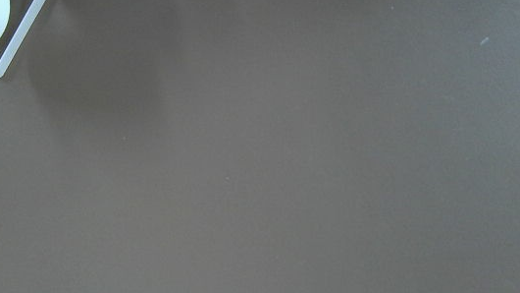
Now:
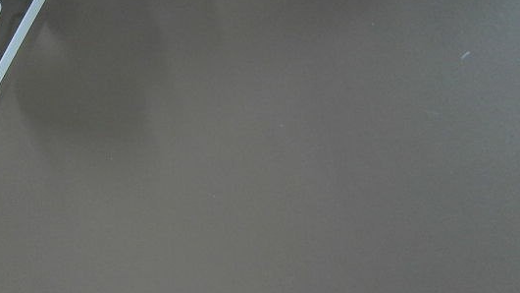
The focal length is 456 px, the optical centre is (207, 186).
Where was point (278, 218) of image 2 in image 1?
[291, 201]
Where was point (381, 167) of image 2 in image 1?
[397, 152]
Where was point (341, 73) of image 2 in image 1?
[359, 56]
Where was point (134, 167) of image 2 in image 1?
[147, 147]
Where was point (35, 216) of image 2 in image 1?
[45, 195]
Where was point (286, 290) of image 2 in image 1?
[299, 274]
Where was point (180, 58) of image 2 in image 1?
[195, 37]
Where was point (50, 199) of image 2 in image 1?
[61, 177]
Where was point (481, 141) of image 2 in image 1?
[498, 127]
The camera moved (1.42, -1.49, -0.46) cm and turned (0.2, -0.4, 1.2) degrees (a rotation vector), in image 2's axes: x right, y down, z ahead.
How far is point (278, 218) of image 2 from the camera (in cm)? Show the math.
In image 1: (291, 201)
Lens distortion: small
Corrected for the turn = (291, 201) rotated by (-0.2, 0.4, -1.2) degrees = (295, 201)
Shift in x = 295 - 278 = 17 px
Pixels from centre = 295 - 207 = 88 px
Depth = (focal length × move right - pixels from centre × move ahead) / shift = (456 × 1.42 - 88 × (-0.46)) / 17 = (647.52 - (-40.48)) / 17 = 688 / 17 = 40.5 cm
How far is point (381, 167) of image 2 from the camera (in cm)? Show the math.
In image 1: (397, 152)
Lens distortion: small
Corrected for the turn = (397, 152) rotated by (-0.2, 0.4, -1.2) degrees = (400, 149)
Shift in x = 400 - 381 = 19 px
Pixels from centre = 400 - 207 = 193 px
Depth = (focal length × move right - pixels from centre × move ahead) / shift = (456 × 1.42 - 193 × (-0.46)) / 19 = (647.52 - (-88.78)) / 19 = 736.3 / 19 = 38.8 cm
